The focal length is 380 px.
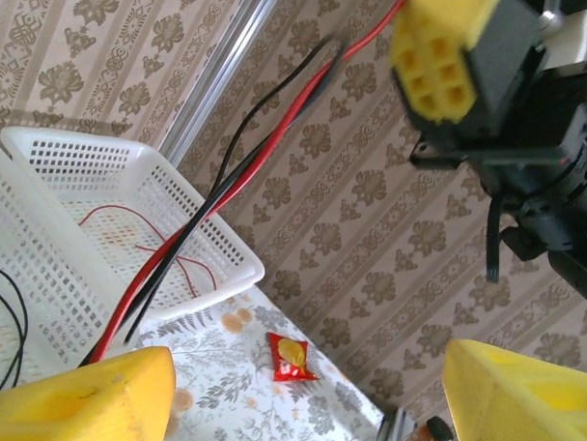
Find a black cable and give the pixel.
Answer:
(207, 206)

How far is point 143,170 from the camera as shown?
27.60 inches

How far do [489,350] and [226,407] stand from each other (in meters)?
0.489

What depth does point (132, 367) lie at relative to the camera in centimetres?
8.0

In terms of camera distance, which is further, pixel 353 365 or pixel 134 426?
pixel 353 365

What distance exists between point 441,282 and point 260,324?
337 mm

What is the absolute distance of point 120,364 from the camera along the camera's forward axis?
8.2 cm

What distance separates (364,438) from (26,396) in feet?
2.140

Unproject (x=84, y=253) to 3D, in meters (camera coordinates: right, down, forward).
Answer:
(-0.229, 0.037, 0.414)

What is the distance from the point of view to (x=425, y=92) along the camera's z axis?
0.191 meters

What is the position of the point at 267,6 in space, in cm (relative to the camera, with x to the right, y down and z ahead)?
(-5.0, -41.5, 73.0)

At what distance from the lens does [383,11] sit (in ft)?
2.157

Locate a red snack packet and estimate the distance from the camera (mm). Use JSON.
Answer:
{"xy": [290, 357], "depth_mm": 618}

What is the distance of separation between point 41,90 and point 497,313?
2.661 ft

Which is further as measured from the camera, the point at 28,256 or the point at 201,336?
the point at 201,336

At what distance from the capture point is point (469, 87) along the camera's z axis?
0.170 meters

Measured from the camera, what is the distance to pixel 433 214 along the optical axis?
0.665 meters

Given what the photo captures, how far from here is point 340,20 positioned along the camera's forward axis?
0.690 meters

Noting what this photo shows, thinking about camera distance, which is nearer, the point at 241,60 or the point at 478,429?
the point at 478,429

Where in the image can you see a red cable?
[243, 180]
